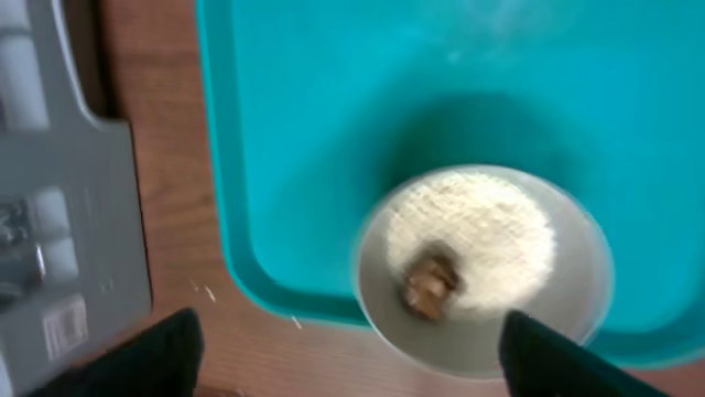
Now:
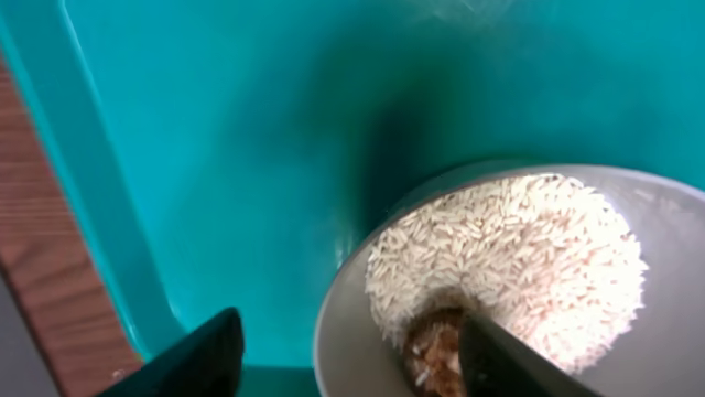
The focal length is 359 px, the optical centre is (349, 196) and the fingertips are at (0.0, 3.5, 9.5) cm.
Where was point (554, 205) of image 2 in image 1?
[504, 200]
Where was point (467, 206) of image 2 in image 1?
[452, 193]
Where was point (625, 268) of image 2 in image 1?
[543, 244]
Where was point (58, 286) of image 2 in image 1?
[174, 217]
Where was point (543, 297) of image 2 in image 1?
[493, 254]
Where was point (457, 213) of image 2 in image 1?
[446, 197]
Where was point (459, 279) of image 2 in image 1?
[444, 237]
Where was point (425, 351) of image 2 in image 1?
[418, 282]
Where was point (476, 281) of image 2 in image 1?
[454, 239]
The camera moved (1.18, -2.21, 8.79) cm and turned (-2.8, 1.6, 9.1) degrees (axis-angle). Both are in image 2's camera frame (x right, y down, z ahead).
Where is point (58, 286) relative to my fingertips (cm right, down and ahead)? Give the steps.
Match in image 1: (174, 217)
Lens distortion: small
With the camera's turn undone = (174, 217) rotated by (2.8, -1.6, -9.1) degrees = (166, 228)
Disparity in x = 166 - 58 = 108 px
Pixels from centre = 166 - 349 = -183 px
Depth = (focal length * move right - pixels from centre * move ahead) / disparity = (359 * 1.18 - (-183) * 8.79) / 108 = (423.62 - (-1608.57)) / 108 = 2032.19 / 108 = 18.8 cm
Right of the camera: about -15.4 cm
Down from the camera: about 4.7 cm
From the fingertips = (right, down, depth) - fingertips = (-15.4, 4.7, 18.8) - (0.0, 3.5, 9.5) = (-15.4, 1.2, 9.3) cm
Between the fingers? no
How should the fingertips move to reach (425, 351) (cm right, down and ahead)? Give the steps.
Match in image 1: (418, 282)
Lens distortion: small
With the camera's turn undone = (418, 282) rotated by (2.8, -1.6, -9.1) degrees = (418, 252)
Disparity in y = 252 - 351 = -99 px
Pixels from centre = 252 - 196 = 56 px
Depth = (focal length * move down - pixels from centre * move ahead) / disparity = (359 * (-2.21) - 56 * 8.79) / (-99) = (-793.39 - 492.24) / (-99) = -1285.63 / (-99) = 13.0 cm
Right of the camera = (x - centre x) * depth / focal length = (425 - 349) * 13.0 / 359 = 2.8 cm
Down from the camera = (y - centre y) * depth / focal length = (351 - 196) * 13.0 / 359 = 5.6 cm
From the fingertips = (right, down, depth) - fingertips = (2.8, 5.6, 13.0) - (0.0, 3.5, 9.5) = (2.8, 2.1, 3.5) cm
Between the fingers? no
